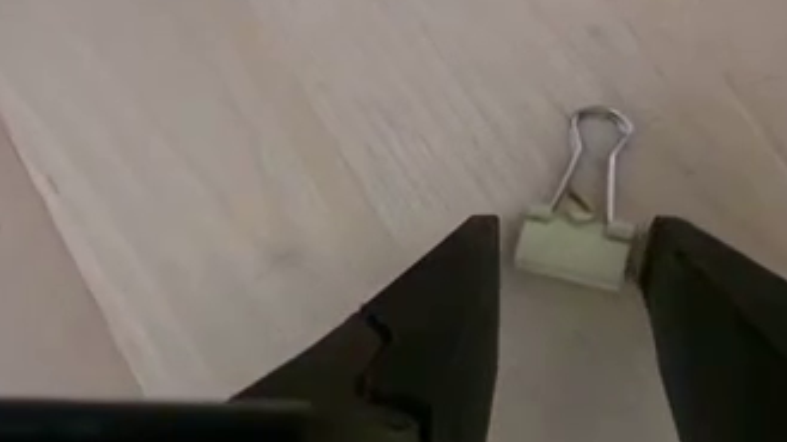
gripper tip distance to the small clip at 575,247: 1.0 cm.
